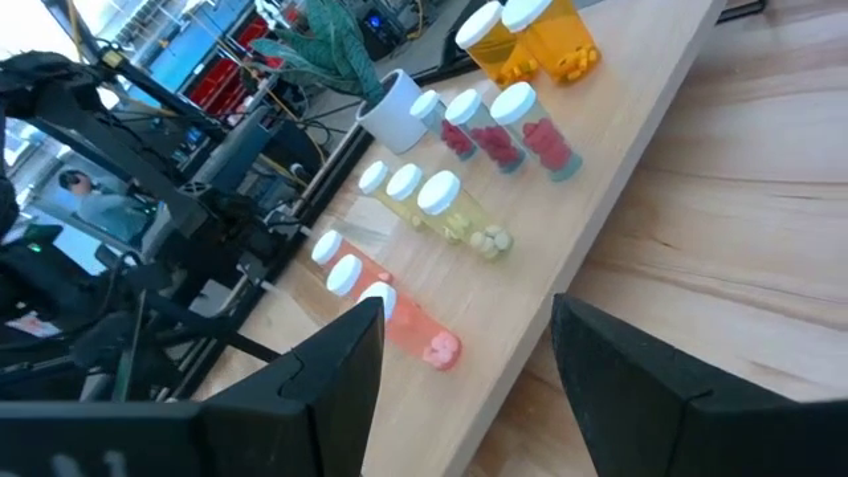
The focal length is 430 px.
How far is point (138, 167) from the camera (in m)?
0.60
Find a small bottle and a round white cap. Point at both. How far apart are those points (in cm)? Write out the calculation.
Small bottle: at (416, 333), depth ≈ 23.7 cm
Round white cap: at (342, 277), depth ≈ 26.5 cm
Gap across the image ≈ 5.5 cm
Depth gap = 26.5 − 23.7 = 2.8 cm
Straight-line distance = √(gap across the image² + depth gap²) = √(5.5² + 2.8²) = 6.2 cm
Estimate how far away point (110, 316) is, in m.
0.43
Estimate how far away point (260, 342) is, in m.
0.62
